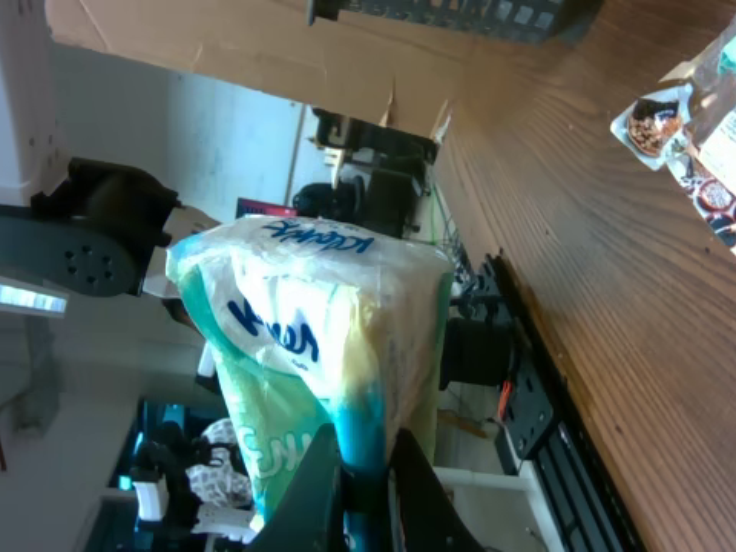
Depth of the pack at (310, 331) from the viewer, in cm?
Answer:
8.6 centimeters
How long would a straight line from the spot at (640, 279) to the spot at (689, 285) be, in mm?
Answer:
49 millimeters
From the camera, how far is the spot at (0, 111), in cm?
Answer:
30.8 centimeters
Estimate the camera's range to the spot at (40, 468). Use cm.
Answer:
418.3 centimeters
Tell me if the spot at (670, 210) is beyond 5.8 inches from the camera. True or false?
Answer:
true
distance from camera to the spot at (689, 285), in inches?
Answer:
12.7 inches
